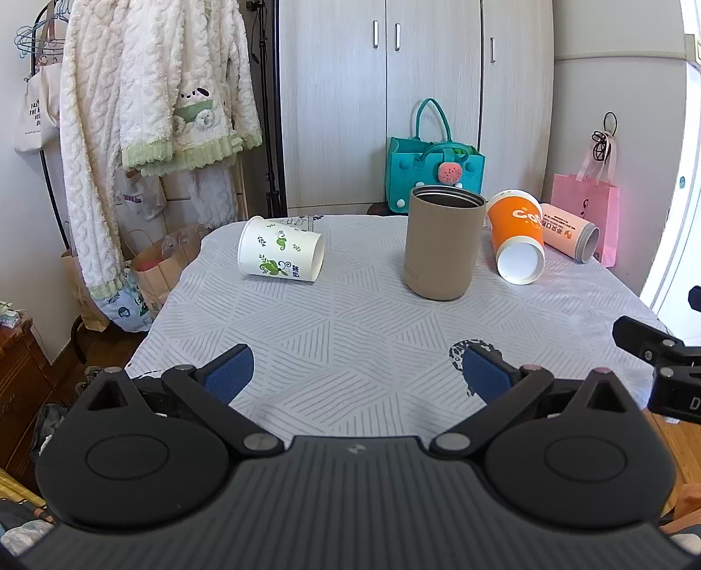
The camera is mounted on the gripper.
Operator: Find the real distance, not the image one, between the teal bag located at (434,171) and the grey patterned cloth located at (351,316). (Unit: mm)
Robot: Approximately 711 millimetres
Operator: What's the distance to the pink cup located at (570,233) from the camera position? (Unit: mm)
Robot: Approximately 393 millimetres
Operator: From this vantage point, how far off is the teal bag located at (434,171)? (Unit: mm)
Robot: Approximately 888 millimetres
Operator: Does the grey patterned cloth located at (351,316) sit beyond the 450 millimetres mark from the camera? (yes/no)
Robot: No
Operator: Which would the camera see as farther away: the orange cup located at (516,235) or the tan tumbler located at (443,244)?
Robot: The orange cup
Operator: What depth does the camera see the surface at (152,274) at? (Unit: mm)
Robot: Approximately 859 millimetres
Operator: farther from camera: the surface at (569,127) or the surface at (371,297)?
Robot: The surface at (569,127)
